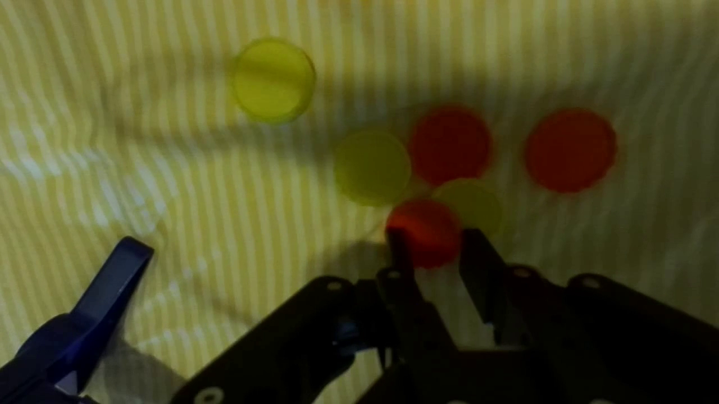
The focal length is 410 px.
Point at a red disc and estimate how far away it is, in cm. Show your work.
Pixel: (450, 142)
Edges: (409, 152), (490, 136)
Size in pixels = √((490 - 409)² + (152 - 136)²) = 83 px
Real size ≈ 3.2 cm
Distance = focal length · real size / size in pixels = 410 · 3.2 / 83 = 15.8 cm
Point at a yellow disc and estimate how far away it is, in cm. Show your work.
Pixel: (273, 74)
Edges: (268, 122), (278, 39)
Size in pixels = √((278 - 268)² + (122 - 39)²) = 84 px
Real size ≈ 3.1 cm
Distance = focal length · real size / size in pixels = 410 · 3.1 / 84 = 15.1 cm
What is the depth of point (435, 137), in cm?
16.2
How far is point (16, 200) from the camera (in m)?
0.190
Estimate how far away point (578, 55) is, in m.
0.148
